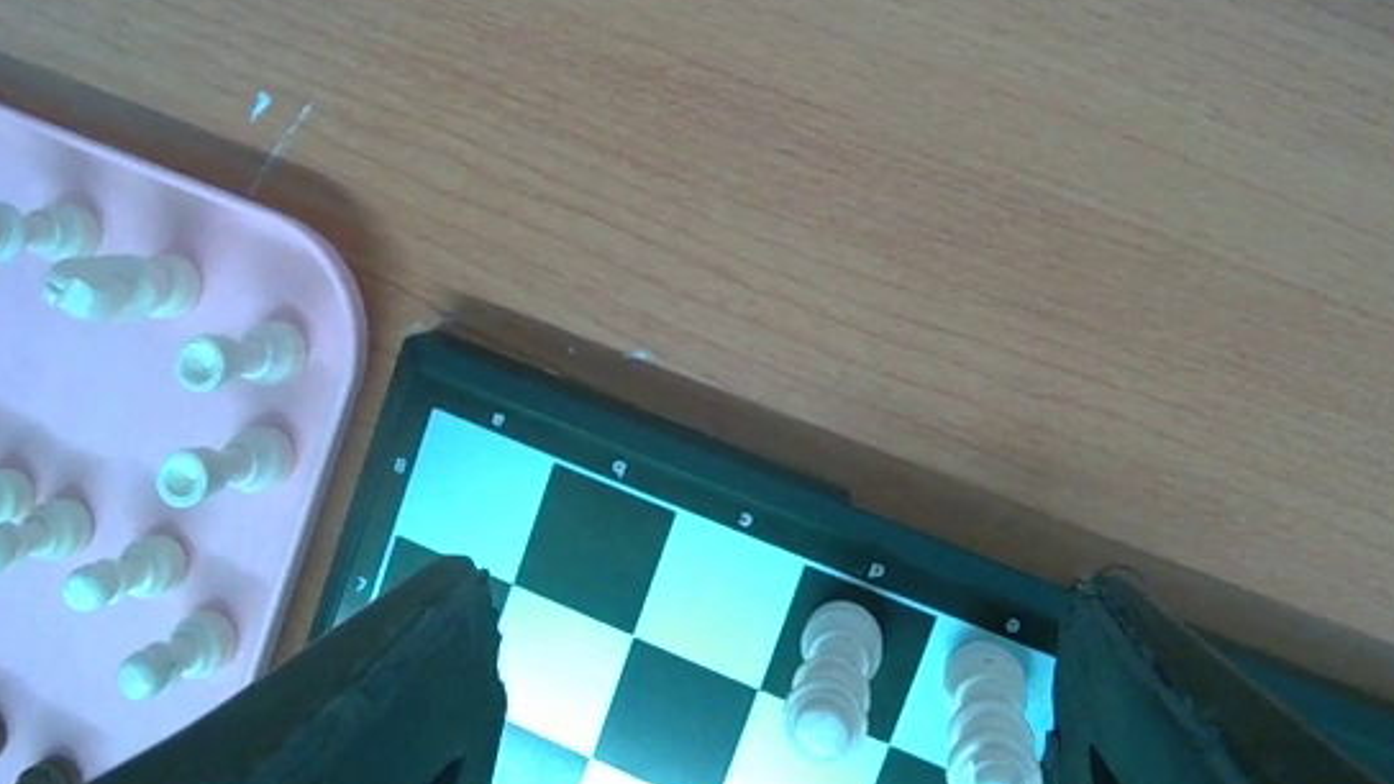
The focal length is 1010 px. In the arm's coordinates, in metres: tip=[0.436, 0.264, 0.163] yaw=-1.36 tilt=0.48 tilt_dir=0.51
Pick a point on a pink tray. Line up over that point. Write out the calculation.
Pink tray: pixel (65, 398)
Where the gripper would land: (883, 417)
Offset right in the image ≈ -0.222 m
Offset up in the image ≈ -0.002 m
Image right, in the arm's axes = (cos(yaw), sin(yaw)) = (cos(-1.36), sin(-1.36)) = (0.209, -0.978)
Image up, in the arm's axes = (-sin(yaw), cos(yaw)) = (0.978, 0.209)
Move = offset right × image right + offset up × image up = -0.222 × (0.209, -0.978) + (-0.002) × (0.978, 0.209) = (-0.048, 0.217) m
Goal = tip + move = (0.436, 0.264) + (-0.048, 0.217) = (0.388, 0.481) m
Distance to move = √((-0.048)² + 0.217²) = 0.222 m
Lined up already (within 0.02 m)? 0.222 ≥ 0.02, so no
